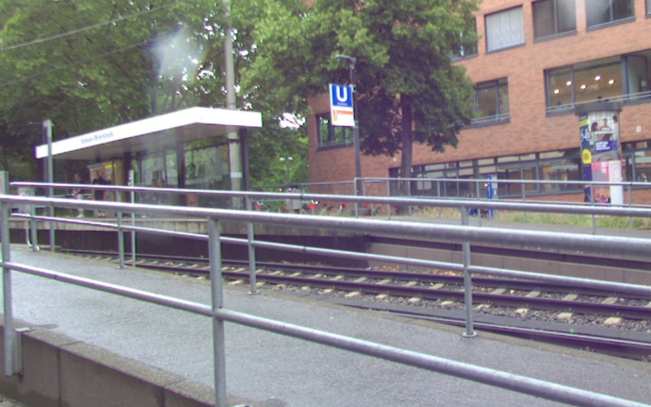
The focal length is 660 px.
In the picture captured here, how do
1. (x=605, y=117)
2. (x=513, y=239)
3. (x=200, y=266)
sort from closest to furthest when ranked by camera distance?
(x=513, y=239) → (x=200, y=266) → (x=605, y=117)

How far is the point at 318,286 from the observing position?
12092mm

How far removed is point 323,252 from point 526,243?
5.85 metres

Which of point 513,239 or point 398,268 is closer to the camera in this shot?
point 513,239

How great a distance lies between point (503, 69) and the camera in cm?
3120

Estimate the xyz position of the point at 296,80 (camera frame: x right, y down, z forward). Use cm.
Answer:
(-90, -408, 2275)

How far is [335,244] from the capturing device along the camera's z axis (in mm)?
15903

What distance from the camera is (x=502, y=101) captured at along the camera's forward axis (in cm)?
3707

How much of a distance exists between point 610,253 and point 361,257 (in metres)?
6.16

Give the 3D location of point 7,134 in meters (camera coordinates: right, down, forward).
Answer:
(-18.74, -4.01, 42.75)

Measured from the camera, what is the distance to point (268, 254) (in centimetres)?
1780

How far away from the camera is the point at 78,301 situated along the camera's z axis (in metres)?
5.93

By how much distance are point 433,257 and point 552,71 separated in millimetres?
19817

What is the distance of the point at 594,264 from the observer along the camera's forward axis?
35.7 feet

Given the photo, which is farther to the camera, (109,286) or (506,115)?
(506,115)

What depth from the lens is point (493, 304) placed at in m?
9.21

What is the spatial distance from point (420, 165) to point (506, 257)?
2333 cm

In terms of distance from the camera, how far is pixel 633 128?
87.1 ft

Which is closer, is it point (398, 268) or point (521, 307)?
point (521, 307)

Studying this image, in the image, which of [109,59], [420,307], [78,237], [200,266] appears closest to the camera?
[420,307]

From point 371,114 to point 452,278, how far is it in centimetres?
1498

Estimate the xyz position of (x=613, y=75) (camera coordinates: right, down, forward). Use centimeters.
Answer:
(1417, -613, 3063)

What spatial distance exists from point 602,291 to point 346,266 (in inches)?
280
